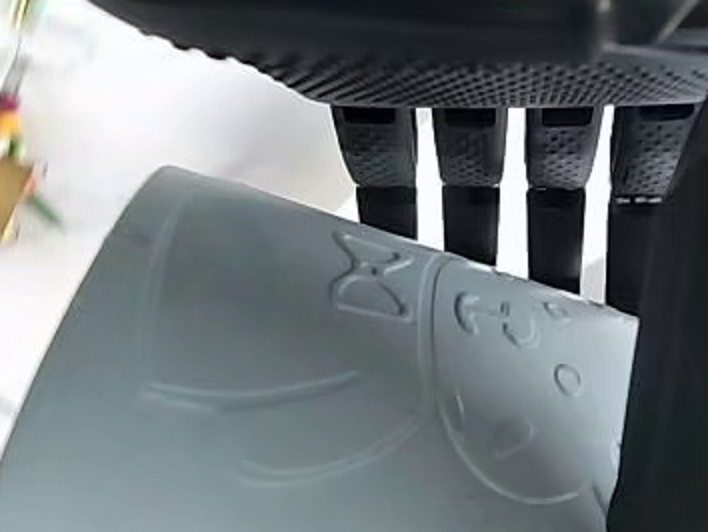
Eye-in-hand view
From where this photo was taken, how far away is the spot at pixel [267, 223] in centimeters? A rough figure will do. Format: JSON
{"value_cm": 8}
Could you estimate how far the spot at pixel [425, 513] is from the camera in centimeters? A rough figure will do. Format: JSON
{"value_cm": 7}
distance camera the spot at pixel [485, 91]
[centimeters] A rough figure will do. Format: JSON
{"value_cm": 7}
